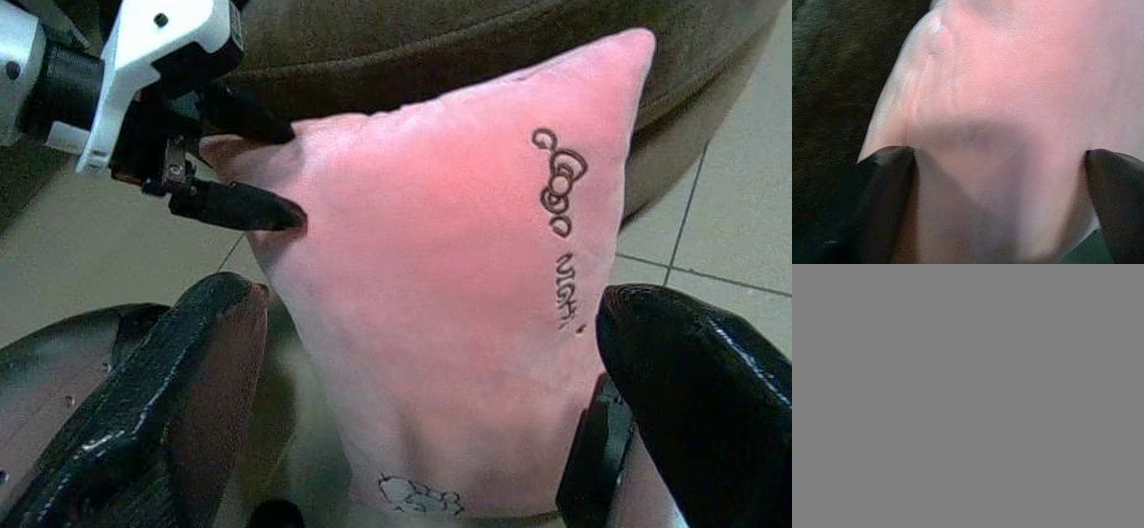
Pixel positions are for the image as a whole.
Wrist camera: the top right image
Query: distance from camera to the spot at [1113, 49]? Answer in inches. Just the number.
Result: 4.6
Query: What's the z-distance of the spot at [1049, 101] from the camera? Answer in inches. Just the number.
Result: 3.8
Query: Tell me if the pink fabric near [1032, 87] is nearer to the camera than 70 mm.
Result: no
